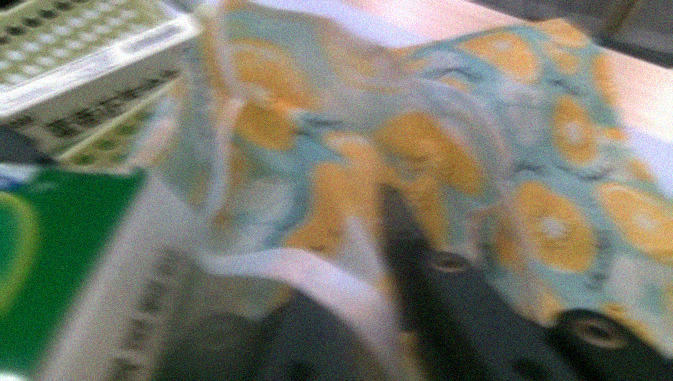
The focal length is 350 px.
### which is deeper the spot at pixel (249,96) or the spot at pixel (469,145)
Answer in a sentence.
The spot at pixel (469,145) is the farther one.

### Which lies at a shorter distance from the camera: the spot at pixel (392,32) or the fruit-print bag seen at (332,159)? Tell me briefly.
Closer: the fruit-print bag seen at (332,159)

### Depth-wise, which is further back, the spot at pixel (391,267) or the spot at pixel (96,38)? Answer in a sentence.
It's the spot at pixel (96,38).

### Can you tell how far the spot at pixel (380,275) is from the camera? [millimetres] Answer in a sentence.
The depth is 71 mm.

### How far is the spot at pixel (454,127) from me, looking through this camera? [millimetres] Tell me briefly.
Maybe 148 mm.

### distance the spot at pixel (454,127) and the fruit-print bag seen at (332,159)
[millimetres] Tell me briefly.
Approximately 83 mm.

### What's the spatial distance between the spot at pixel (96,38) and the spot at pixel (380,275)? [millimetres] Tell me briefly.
roughly 411 mm

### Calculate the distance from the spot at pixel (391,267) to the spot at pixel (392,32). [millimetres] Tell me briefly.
~321 mm

